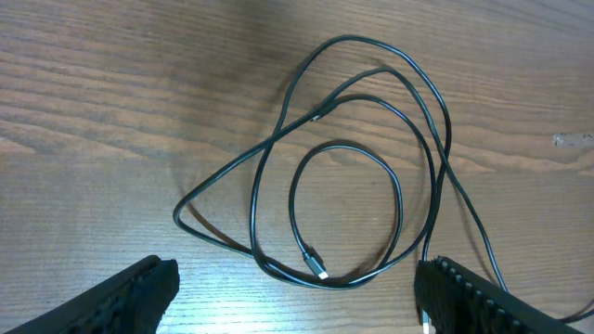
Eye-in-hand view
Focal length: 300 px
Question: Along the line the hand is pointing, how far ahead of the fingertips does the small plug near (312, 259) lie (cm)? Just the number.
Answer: 14.2

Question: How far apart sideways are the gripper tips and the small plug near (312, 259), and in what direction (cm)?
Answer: right by 1.2

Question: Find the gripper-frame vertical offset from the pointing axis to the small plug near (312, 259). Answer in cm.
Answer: down by 12.6

